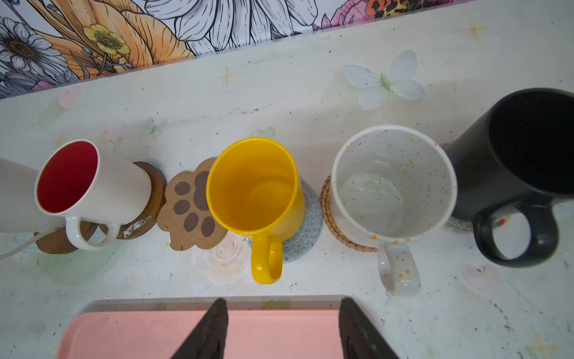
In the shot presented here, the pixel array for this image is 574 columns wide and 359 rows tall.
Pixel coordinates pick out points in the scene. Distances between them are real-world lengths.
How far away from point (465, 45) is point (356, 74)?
0.15 metres

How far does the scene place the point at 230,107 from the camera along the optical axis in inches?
13.54

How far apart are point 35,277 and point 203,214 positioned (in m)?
0.28

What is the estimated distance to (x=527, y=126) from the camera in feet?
0.63

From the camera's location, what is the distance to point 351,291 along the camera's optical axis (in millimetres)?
232

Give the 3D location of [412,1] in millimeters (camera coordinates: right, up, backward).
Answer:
(205, 270, -362)

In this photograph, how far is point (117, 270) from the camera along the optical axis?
28.4 centimetres

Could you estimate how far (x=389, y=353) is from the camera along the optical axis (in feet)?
0.20

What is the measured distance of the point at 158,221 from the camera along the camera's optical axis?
0.955 feet

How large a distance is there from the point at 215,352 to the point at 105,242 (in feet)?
0.90

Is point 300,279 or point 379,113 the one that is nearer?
point 300,279

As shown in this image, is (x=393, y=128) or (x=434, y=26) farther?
(x=434, y=26)

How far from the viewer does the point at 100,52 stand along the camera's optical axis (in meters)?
0.41

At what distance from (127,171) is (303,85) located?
26.9cm

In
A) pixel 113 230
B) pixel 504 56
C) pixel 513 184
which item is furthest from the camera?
pixel 504 56

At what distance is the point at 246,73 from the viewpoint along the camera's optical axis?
362 millimetres

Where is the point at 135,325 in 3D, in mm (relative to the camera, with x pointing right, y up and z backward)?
(-189, -171, -252)

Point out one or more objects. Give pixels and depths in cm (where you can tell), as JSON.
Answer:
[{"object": "speckled white mug", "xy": [392, 185], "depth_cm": 24.8}, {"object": "black mug", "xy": [525, 153], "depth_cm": 20.6}, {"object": "tan woven round", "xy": [326, 202]}, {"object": "grey-blue woven round", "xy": [308, 214]}, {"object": "yellow mug", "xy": [254, 185]}]
